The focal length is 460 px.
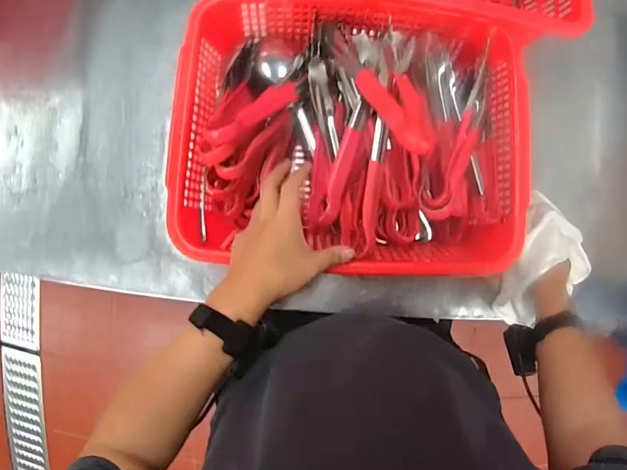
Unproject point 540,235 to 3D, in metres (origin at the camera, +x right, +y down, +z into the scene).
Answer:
(0.303, 0.004, 0.558)

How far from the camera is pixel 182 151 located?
20.30 inches

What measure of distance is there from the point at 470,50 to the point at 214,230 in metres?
0.42

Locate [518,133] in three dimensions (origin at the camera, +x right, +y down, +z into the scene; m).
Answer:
(0.259, -0.126, 0.525)

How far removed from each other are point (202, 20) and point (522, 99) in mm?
419

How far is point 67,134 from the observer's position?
63.0cm

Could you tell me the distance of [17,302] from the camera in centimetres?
146.1

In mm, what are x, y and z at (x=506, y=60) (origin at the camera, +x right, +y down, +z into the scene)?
(258, -232, 539)

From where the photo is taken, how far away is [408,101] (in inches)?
18.72

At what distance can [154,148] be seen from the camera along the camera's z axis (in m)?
0.65

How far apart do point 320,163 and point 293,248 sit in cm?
11.8

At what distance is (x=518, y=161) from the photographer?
1.724 ft

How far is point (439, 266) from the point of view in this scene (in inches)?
20.79

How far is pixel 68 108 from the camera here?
24.80 inches

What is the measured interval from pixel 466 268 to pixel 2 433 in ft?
6.35

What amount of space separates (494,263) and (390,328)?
169 mm

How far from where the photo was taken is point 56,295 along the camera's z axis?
4.770 ft
